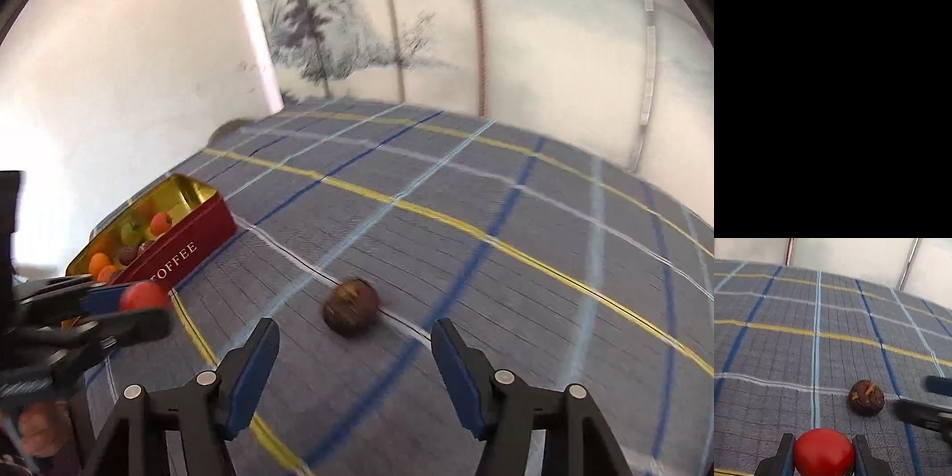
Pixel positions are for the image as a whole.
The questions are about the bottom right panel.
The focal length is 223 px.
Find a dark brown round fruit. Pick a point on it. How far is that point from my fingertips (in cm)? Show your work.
Where the fingertips would meet: pixel (822, 440), depth ≈ 13.1 cm
Dark brown round fruit: pixel (866, 398), depth ≈ 22.4 cm
Forward = object depth - fingertip depth = 22.4 - 13.1 = 9.3 cm
Right of the fingertips ≈ 4.5 cm
Down from the fingertips ≈ -1.8 cm
Distance = √(forward² + right² + down²) = √(9.3² + 4.5² + (-1.8)²) = 10.5 cm
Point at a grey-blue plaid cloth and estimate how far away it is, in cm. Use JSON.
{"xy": [822, 340], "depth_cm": 31.3}
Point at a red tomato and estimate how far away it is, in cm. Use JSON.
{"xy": [823, 457], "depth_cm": 10.1}
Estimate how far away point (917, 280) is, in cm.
82.9
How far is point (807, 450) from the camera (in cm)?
10.3
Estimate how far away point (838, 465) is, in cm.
10.1
